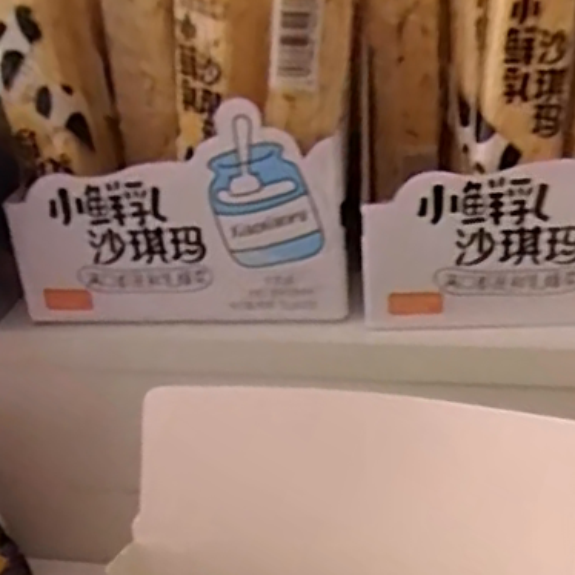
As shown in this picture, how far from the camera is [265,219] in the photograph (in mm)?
386

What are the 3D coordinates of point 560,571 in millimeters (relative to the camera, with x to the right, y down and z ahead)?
(89, 93, 277)

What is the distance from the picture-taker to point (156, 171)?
1.257 feet

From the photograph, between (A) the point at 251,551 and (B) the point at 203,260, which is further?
(B) the point at 203,260

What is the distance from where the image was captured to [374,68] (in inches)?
16.45

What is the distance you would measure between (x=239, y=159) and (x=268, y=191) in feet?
0.06

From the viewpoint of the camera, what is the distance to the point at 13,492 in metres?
0.45

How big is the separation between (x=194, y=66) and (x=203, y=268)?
0.09m

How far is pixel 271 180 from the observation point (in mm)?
377

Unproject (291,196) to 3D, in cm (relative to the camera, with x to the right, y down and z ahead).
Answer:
(0.2, -3.9, 37.8)

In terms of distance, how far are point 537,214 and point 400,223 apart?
0.06m

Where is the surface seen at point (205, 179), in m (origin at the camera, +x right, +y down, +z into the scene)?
(-0.036, -0.047, 0.382)

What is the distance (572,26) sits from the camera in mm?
351

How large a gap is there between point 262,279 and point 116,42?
0.13m

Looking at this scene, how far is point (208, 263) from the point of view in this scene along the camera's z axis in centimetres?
39.9

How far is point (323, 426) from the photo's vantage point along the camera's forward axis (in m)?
0.30

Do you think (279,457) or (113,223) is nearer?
(279,457)

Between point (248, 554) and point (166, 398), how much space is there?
7.8cm

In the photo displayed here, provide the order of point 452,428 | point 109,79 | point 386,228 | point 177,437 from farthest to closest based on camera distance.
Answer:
point 109,79
point 386,228
point 177,437
point 452,428

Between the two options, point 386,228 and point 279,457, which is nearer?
point 279,457

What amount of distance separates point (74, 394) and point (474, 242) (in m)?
0.21

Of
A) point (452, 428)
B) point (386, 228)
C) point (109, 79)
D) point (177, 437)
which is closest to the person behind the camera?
point (452, 428)

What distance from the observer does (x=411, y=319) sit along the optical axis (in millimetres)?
393
